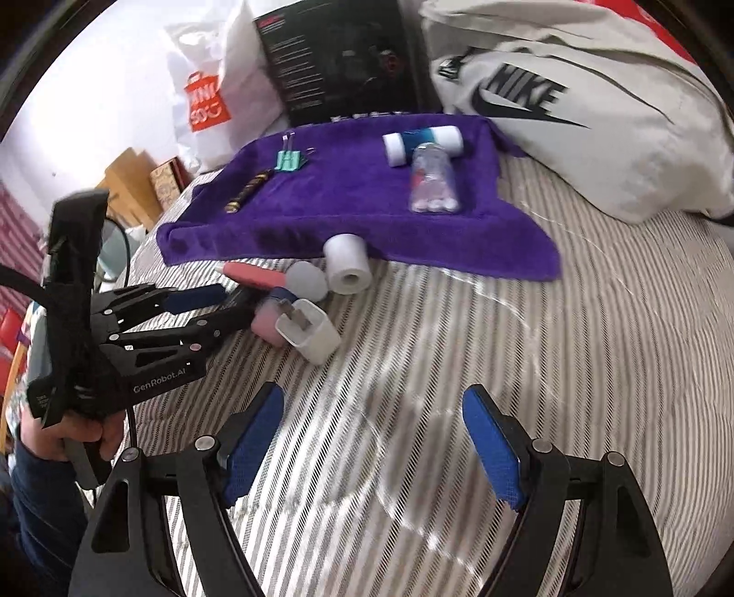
As far as I can tell, the spot at <305, 128> is 13 inches from the camera.
In camera coordinates, the spot at <307, 393> has a depth of 6 inches.
The distance from the camera to the spot at <498, 97> is 8 inches.
The spot at <428, 461> is at a depth of 5 inches.
Along the camera's viewing axis, the spot at <269, 502> is 5 inches out.
Along the camera's viewing axis, the spot at <458, 442> is 5 inches out.
